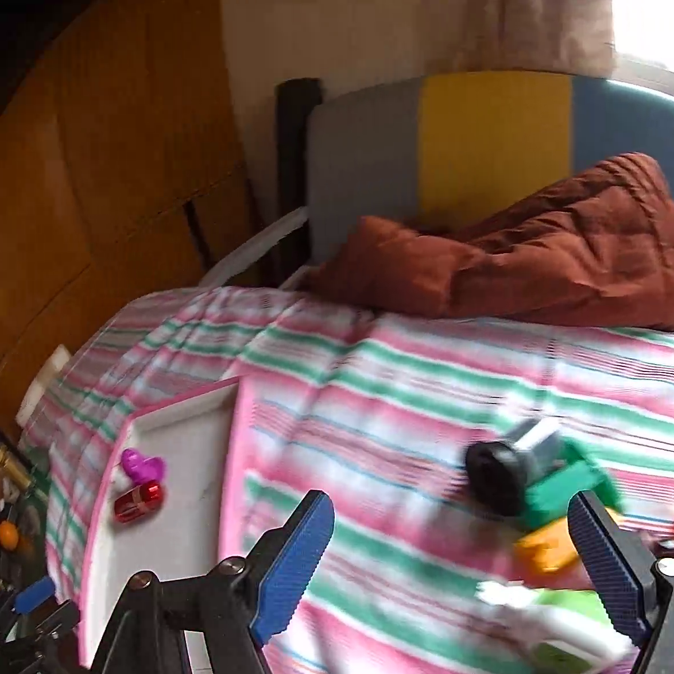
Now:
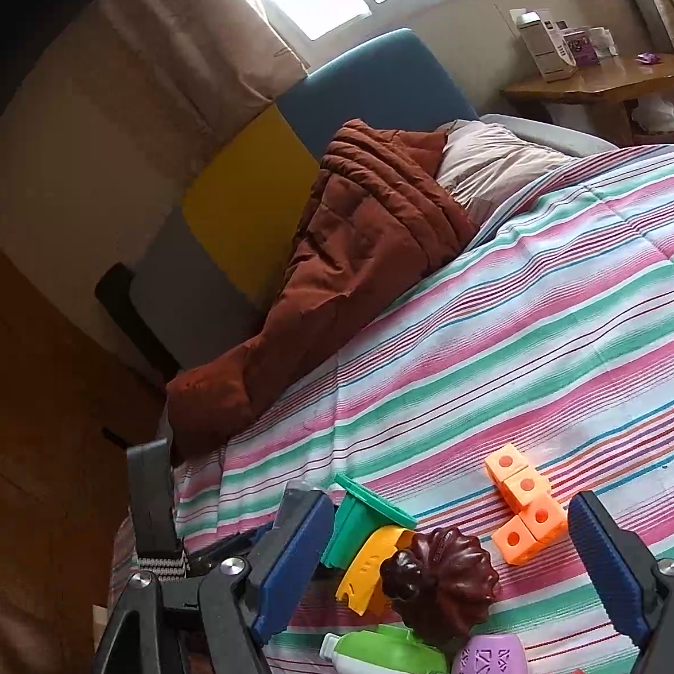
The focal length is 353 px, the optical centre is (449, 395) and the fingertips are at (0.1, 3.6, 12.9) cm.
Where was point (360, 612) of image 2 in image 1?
[546, 568]
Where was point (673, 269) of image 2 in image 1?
out of view
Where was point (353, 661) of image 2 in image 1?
[579, 617]
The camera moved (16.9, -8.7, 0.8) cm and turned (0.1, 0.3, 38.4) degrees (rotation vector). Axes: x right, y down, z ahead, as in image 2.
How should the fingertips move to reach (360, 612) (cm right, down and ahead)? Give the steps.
Same point in image 1: (546, 568)
Lens distortion: too large to triangulate
Depth by eye ≈ 18.5 cm
Right of the camera ≈ -5.6 cm
Down from the camera ≈ 13.5 cm
From the fingertips = (right, down, depth) - fingertips = (-5.6, 13.5, 18.5) - (0.1, 3.6, 12.9) = (-5.7, 9.9, 5.6) cm
Between the fingers? no
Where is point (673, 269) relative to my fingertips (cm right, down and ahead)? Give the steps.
Same point in image 1: out of view, so can't triangulate
Depth by eye ≈ 22.4 cm
Right of the camera ≈ 17.6 cm
Down from the camera ≈ -9.9 cm
From the fingertips = (right, down, depth) - fingertips = (17.6, -9.9, 22.4) - (0.1, 3.6, 12.9) = (17.5, -13.5, 9.5) cm
Between the fingers? no
